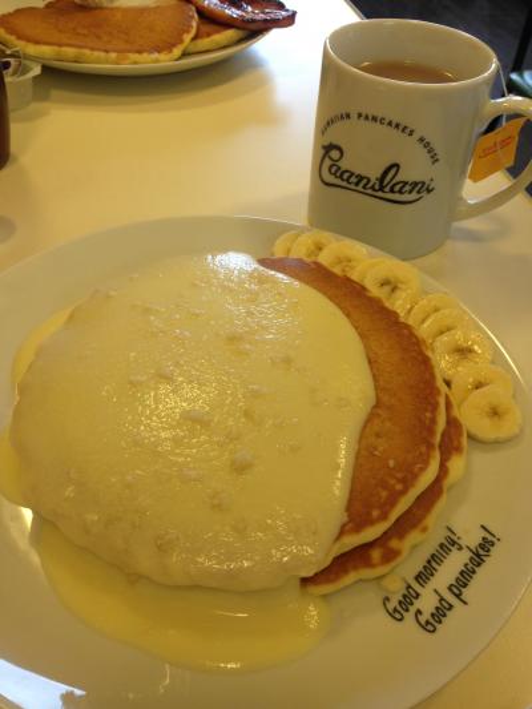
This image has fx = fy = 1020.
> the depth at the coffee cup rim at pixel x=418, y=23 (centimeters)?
About 54.2 centimeters.
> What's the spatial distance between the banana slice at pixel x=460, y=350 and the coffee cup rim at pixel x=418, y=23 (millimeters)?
I get 184 millimeters.
